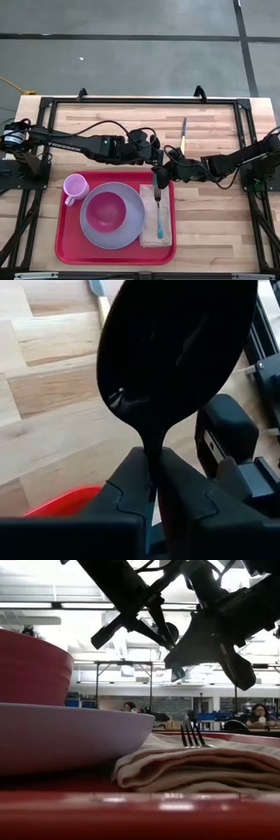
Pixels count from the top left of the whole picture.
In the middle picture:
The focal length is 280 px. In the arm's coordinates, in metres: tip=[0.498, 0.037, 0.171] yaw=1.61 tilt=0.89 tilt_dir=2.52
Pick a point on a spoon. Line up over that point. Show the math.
Spoon: at (175, 342)
Spot straight below the gripper: (24, 484)
Offset right in the picture ≈ -0.012 m, ignoring height (the point only appears right of the landing spot because of the viewpoint)
Offset up in the picture ≈ 0.037 m
Picture right, in the arm's axes = (cos(yaw), sin(yaw)) = (cos(1.61), sin(1.61)) = (-0.039, 0.999)
Picture up, in the arm's axes = (-sin(yaw), cos(yaw)) = (-0.999, -0.039)
Move = offset right · picture right + offset up · picture up = -0.012 · (-0.039, 0.999) + 0.037 · (-0.999, -0.039) = (-0.036, -0.013) m
Goal = tip + move = (0.498, 0.037) + (-0.036, -0.013) = (0.462, 0.024) m
Distance to move = √((-0.036)² + (-0.013)²) = 0.038 m
Lined up already (within 0.02 m)? 0.038 ≥ 0.02, so no
